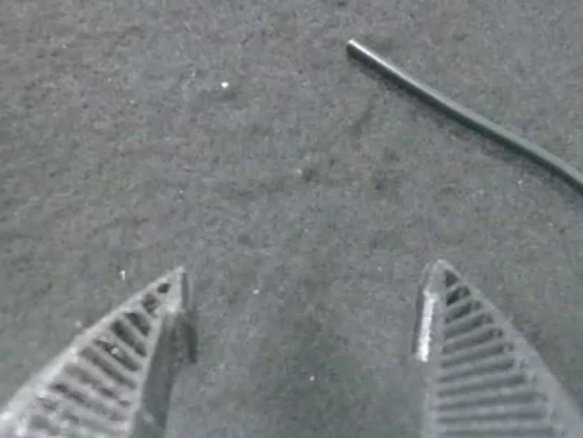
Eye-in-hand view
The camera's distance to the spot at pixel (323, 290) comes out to 15.9 cm.
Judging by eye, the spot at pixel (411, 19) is 18.6 cm from the camera.
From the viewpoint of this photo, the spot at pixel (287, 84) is 17.6 cm away.
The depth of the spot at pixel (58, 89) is 17.1 cm.
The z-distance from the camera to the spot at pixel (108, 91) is 17.2 cm.
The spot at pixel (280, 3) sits 18.5 cm from the camera.
